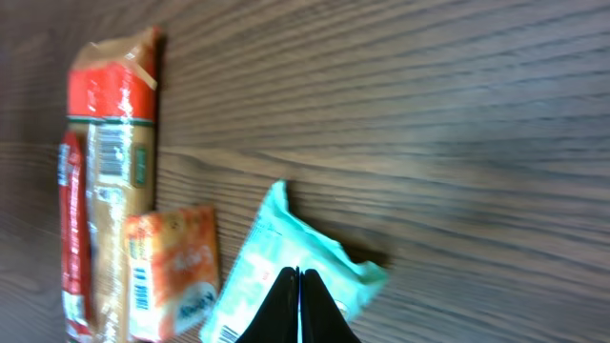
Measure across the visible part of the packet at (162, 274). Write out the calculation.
Physical span ≈ 5.4 cm
Edges: (130, 276), (217, 272)
Span in pixels = √((217 - 130)² + (276 - 272)²) = 87 px
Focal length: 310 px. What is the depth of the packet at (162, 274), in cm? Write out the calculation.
Depth = focal length · physical span / span in pixels = 310 · 5.4 / 87 = 19.2 cm
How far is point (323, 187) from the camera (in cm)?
17.8
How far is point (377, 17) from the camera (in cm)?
16.2
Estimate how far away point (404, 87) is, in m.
0.156
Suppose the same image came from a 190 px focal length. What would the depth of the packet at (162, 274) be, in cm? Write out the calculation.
Depth = focal length · physical span / span in pixels = 190 · 5.4 / 87 = 11.8 cm
